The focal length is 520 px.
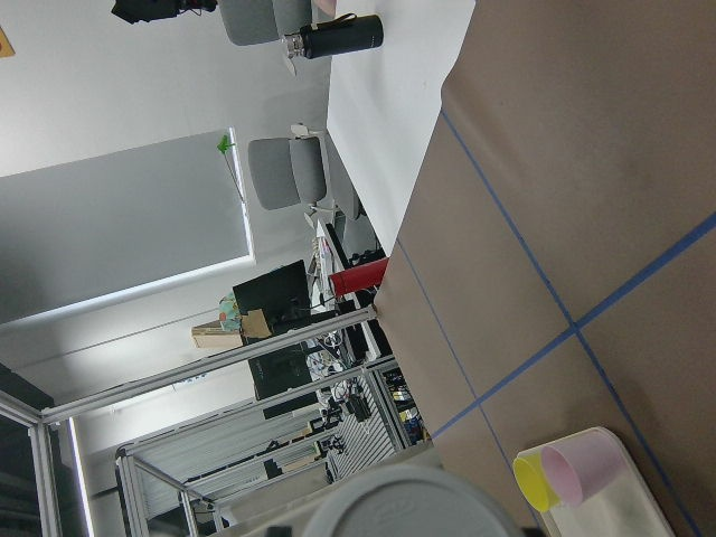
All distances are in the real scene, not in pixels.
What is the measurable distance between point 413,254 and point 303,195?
2.145 m

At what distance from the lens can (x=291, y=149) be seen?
10.036 feet

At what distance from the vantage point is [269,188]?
313.2 centimetres

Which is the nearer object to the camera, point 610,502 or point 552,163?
point 552,163

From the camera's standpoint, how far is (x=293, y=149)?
10.002ft

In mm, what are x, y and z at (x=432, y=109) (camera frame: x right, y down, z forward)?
(153, -330, 1083)

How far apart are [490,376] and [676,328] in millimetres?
454

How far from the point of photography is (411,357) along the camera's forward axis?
1.338m

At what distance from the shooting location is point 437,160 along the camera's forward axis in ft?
2.928

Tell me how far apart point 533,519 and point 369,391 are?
114.3 cm

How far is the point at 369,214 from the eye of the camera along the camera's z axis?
1.636 metres

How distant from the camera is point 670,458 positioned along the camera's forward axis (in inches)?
22.68

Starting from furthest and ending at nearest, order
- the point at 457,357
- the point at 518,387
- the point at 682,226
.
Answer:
1. the point at 457,357
2. the point at 518,387
3. the point at 682,226

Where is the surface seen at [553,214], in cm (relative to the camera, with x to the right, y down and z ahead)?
(24.3, -6.6, 64.9)

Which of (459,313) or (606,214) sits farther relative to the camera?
(459,313)

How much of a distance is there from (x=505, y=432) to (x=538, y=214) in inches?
18.27

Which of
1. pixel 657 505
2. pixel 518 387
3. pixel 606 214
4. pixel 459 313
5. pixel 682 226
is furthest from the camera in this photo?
pixel 459 313

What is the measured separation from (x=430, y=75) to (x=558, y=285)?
1.862 feet

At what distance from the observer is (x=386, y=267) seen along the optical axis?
1.318 m

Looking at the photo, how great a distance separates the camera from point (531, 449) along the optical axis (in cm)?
84.5

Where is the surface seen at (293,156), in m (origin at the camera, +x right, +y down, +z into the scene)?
(-0.389, -0.657, 3.067)

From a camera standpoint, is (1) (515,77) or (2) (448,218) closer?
(1) (515,77)

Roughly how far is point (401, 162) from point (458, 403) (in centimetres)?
59.8
